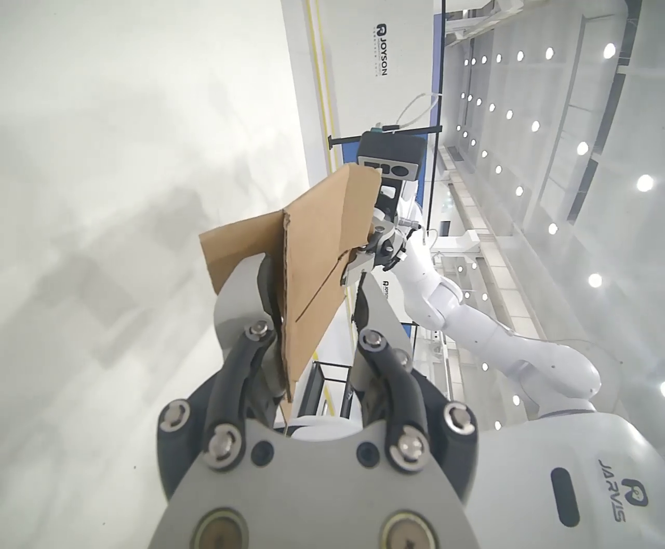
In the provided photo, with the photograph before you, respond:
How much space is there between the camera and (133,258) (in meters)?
0.198

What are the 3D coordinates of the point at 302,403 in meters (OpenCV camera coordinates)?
(-0.144, 1.136, 2.259)

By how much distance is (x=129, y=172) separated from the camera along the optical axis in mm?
189

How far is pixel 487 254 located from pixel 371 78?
4739mm

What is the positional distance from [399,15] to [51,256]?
9.892 feet

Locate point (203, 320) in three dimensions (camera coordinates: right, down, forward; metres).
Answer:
(-0.131, 0.048, 0.283)

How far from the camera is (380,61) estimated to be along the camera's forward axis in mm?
2212

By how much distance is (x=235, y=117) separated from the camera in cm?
31.2

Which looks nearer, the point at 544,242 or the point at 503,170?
the point at 544,242

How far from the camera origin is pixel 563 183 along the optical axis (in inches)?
158.31

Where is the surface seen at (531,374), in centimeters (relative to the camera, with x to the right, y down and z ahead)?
(43.4, 19.2, 47.9)

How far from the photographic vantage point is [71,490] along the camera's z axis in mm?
150

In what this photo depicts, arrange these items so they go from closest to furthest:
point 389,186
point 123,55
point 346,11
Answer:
point 123,55 < point 389,186 < point 346,11

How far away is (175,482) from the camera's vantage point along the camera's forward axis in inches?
2.22

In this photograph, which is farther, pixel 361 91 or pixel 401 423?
pixel 361 91

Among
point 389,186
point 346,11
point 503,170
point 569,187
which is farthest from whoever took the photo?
point 503,170

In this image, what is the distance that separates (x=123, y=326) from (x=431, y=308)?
517 millimetres

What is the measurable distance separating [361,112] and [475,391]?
5.319m

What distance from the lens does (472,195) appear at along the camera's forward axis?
20.166ft

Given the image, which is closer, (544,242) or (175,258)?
(175,258)

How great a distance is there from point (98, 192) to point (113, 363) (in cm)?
12.8

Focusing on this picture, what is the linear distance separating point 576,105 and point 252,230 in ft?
20.302

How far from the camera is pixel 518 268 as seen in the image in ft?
16.417
